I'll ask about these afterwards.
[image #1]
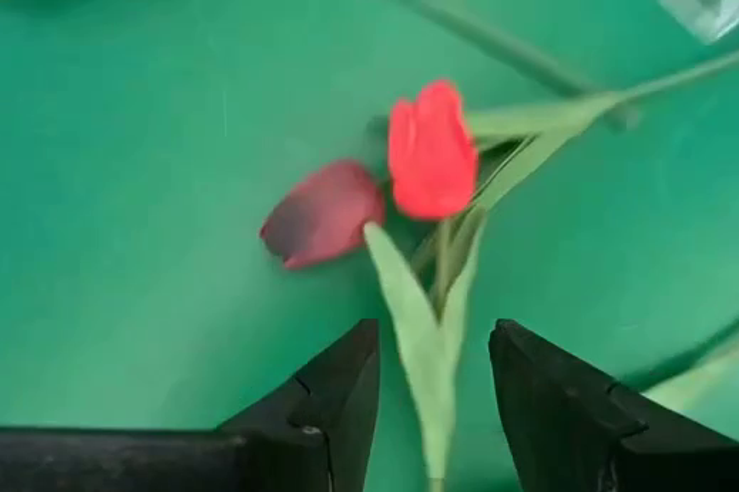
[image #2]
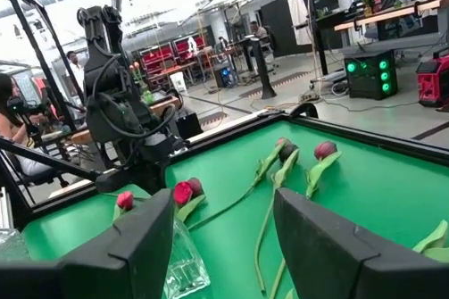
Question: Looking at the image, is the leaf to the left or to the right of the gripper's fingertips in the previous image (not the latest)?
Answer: right

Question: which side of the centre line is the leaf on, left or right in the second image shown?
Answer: right

